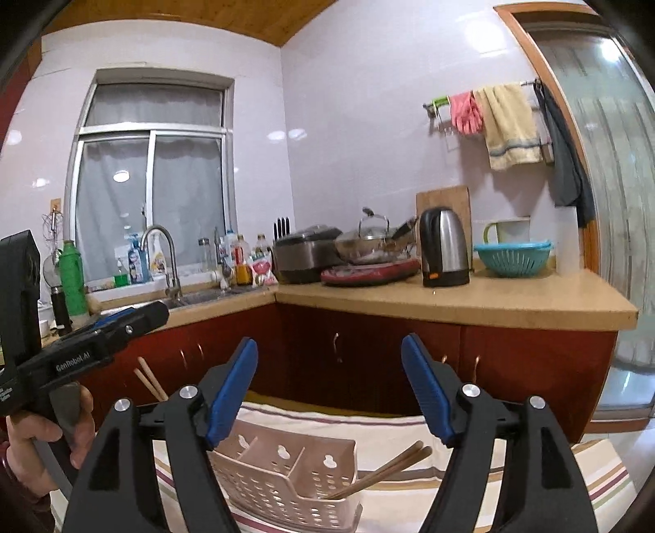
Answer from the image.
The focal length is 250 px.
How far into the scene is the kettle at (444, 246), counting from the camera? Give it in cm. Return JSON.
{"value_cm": 63.6}
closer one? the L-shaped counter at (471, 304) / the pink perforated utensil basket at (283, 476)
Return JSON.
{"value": "pink perforated utensil basket"}
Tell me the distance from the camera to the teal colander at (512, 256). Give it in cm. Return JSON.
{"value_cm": 59.3}
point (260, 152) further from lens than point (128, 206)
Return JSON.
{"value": true}
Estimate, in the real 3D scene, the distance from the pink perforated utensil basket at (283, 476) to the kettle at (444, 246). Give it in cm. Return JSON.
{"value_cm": 64.4}
